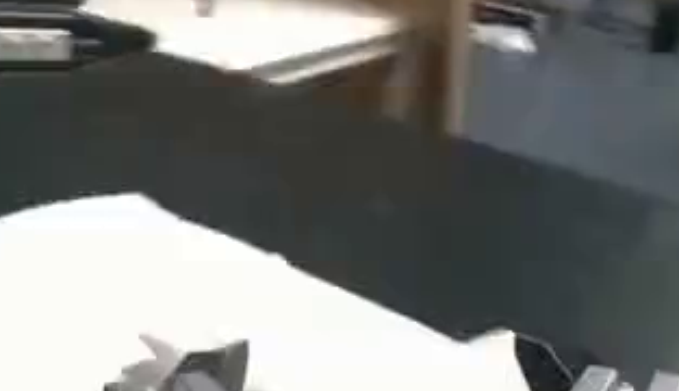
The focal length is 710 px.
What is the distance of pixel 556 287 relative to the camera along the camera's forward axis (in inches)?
17.24

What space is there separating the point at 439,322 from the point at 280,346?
3.89 inches

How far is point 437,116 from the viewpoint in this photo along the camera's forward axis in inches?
50.33

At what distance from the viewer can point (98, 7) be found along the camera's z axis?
116.4 centimetres

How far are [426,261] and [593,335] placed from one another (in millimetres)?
113

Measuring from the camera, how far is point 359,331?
0.360 metres

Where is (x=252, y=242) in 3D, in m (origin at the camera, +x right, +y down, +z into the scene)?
(-0.057, 0.030, 0.466)

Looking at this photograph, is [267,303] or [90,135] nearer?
[267,303]

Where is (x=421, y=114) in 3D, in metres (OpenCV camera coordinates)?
(0.160, -0.158, 1.370)

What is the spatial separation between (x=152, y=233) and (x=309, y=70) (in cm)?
66.1

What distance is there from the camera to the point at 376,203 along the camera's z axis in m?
0.535

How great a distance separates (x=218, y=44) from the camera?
39.06 inches

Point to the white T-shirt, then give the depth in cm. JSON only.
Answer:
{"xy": [42, 318], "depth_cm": 34.3}

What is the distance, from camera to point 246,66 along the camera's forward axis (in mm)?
931

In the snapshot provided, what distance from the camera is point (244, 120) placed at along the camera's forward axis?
0.683 meters

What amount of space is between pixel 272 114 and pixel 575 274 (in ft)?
1.185

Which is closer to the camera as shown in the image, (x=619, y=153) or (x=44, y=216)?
(x=44, y=216)

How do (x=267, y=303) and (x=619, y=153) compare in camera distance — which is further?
(x=619, y=153)
